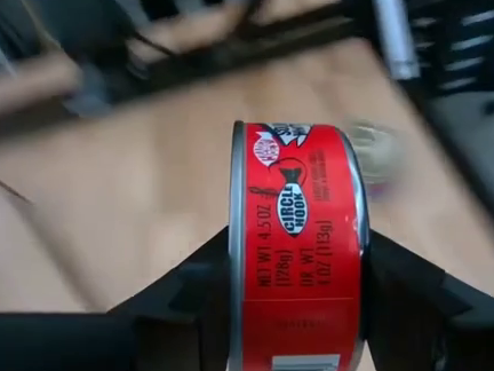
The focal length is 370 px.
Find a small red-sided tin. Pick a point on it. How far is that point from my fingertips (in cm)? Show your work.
Where the fingertips would meet: at (299, 241), depth ≈ 11.0 cm
Small red-sided tin: at (299, 220), depth ≈ 8.5 cm
Forward = object depth - fingertip depth = 8.5 - 11.0 = -2.5 cm
Right of the fingertips ≈ -0.2 cm
Down from the fingertips ≈ -0.9 cm
Distance = √(forward² + right² + down²) = √((-2.5)² + (-0.2)² + (-0.9)²) = 2.7 cm
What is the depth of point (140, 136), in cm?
50.2
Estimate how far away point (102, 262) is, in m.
0.406
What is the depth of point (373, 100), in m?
0.464
